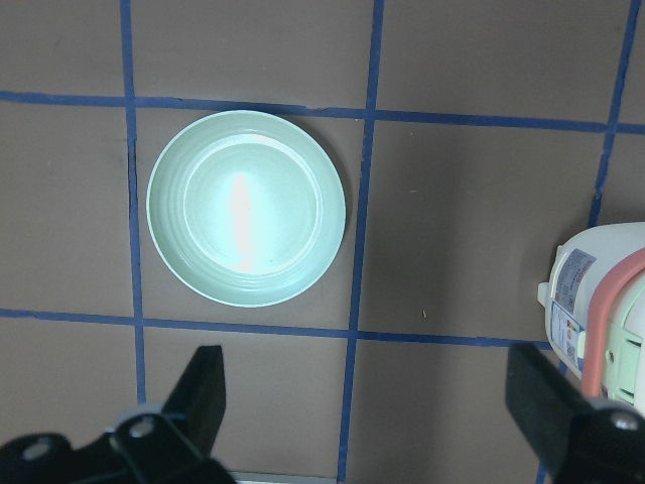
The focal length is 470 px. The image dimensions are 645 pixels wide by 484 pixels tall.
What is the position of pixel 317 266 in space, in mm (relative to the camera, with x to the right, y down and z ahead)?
(-9, 27, 491)

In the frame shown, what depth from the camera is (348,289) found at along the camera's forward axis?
19.81 inches

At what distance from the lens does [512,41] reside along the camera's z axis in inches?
17.99

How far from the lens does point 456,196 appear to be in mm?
484

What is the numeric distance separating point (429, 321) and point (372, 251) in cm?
10.0

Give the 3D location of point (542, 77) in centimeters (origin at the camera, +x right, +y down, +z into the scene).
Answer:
(21.4, -16.3, 46.2)

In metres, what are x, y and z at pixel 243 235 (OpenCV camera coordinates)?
(-0.088, -0.006, 0.492)

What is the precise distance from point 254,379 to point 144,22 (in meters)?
0.389

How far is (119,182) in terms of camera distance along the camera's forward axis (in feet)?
1.599

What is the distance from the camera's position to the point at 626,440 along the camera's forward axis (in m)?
0.099

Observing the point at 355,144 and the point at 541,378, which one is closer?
the point at 541,378

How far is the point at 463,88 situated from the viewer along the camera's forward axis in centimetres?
46.5

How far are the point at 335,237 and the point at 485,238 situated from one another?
6.23 inches

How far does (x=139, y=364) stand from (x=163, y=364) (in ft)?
0.090

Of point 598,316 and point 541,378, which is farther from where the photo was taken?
point 598,316

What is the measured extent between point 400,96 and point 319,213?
0.469 feet

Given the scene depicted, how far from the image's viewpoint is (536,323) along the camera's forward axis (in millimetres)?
505

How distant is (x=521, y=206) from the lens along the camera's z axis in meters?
0.485

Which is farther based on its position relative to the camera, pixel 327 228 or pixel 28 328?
pixel 28 328

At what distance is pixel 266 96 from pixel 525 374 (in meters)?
0.401

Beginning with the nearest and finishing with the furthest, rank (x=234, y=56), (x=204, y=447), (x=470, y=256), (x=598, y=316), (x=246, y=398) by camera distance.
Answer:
1. (x=204, y=447)
2. (x=598, y=316)
3. (x=234, y=56)
4. (x=470, y=256)
5. (x=246, y=398)

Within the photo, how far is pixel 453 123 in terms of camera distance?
472 millimetres

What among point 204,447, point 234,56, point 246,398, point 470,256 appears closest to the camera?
point 204,447
